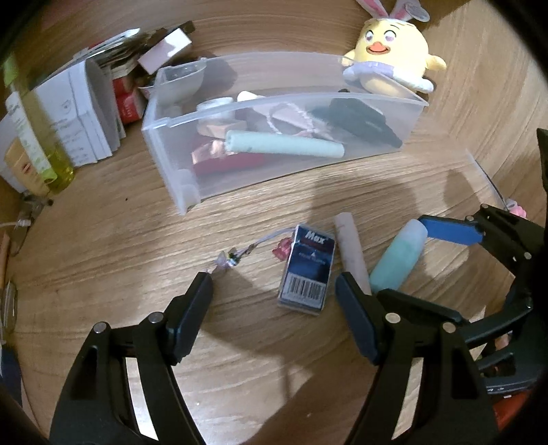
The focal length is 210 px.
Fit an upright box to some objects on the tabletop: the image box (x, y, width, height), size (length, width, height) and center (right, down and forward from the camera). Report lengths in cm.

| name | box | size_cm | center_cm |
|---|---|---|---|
| dark blue small box | [278, 225, 57, 90] | [4.8, 2.7, 1.8] | [2.0, 2.9, 12.2] |

